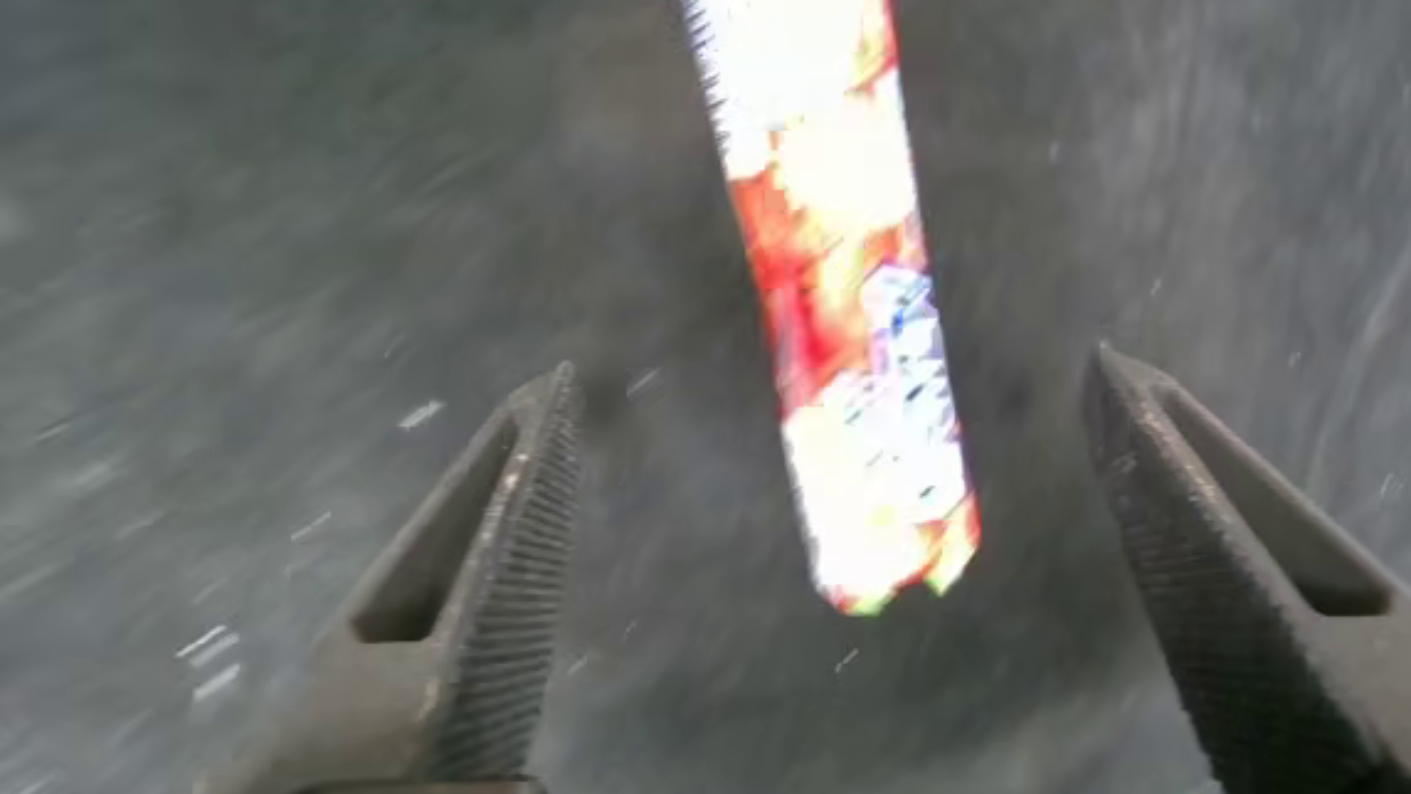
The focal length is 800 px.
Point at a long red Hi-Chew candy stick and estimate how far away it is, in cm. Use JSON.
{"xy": [793, 30], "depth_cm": 13.2}
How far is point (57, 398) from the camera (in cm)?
11.1
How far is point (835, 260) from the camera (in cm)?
14.2
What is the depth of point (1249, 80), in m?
0.204
